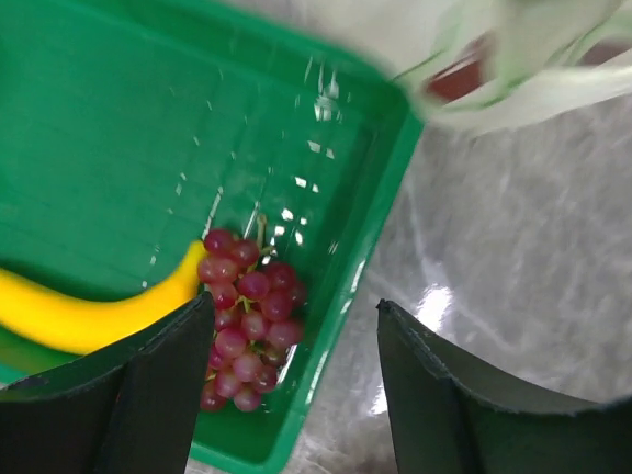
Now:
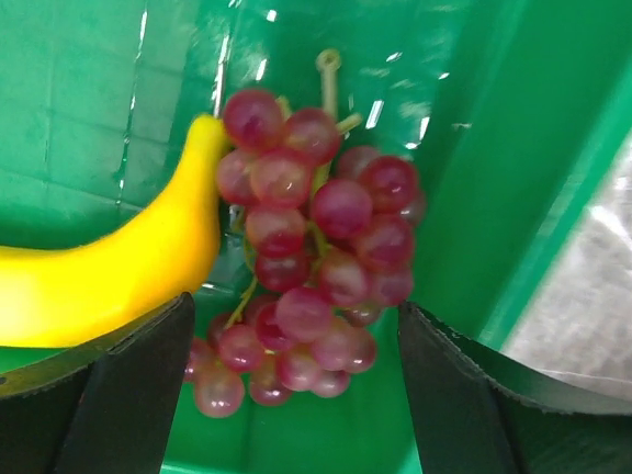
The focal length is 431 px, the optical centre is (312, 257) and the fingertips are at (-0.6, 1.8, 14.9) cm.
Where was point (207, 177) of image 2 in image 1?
[194, 270]
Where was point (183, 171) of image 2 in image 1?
[181, 266]
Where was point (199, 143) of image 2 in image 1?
[192, 253]
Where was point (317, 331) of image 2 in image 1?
[236, 352]
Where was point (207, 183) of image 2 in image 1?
[193, 273]
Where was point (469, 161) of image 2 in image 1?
[334, 276]
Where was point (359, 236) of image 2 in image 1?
[261, 301]
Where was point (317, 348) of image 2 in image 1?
[236, 363]
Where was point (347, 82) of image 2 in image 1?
[270, 230]
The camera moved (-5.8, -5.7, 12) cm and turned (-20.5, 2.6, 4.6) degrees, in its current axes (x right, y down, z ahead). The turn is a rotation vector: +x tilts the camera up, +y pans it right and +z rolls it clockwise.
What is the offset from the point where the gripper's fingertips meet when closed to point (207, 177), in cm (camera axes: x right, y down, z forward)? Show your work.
In image 1: (194, 270)
Lens distortion: small
With the camera's turn undone = (194, 270) rotated by (20.5, -2.6, -4.6) degrees = (161, 121)
Shift in y = 121 − 177 = -56 px
Pixels from centre = 121 − 257 = -136 px
Depth = (focal length × move down − pixels from centre × move ahead) / shift = (431 × (-5.7) − (-136) × 12) / (-56) = (-2456.7 − (-1632)) / (-56) = -824.7 / (-56) = 14.7 cm
Right of the camera = (x − centre x) × depth / focal length = (207 − 312) × 14.7 / 431 = -3.6 cm
Down from the camera = (y − centre y) × depth / focal length = (177 − 257) × 14.7 / 431 = -2.7 cm
From the fingertips = (right, down, depth) − fingertips = (-3.6, -2.7, 14.7) − (-0.6, 1.8, 14.9) = (-3.0, -4.5, -0.2) cm
Between the fingers? no
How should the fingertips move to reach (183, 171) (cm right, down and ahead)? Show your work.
In image 1: (181, 266)
Lens distortion: small
With the camera's turn undone = (181, 266) rotated by (20.5, -2.6, -4.6) degrees = (146, 118)
Shift in y = 118 − 171 = -53 px
Pixels from centre = 118 − 257 = -139 px
Depth = (focal length × move down − pixels from centre × move ahead) / shift = (431 × (-5.7) − (-139) × 12) / (-53) = (-2456.7 − (-1668)) / (-53) = -788.7 / (-53) = 14.9 cm
Right of the camera = (x − centre x) × depth / focal length = (183 − 312) × 14.9 / 431 = -4.5 cm
Down from the camera = (y − centre y) × depth / focal length = (171 − 257) × 14.9 / 431 = -3.0 cm
From the fingertips = (right, down, depth) − fingertips = (-4.5, -3.0, 14.9) − (-0.6, 1.8, 14.9) = (-3.9, -4.8, 0.0) cm
Between the fingers? no
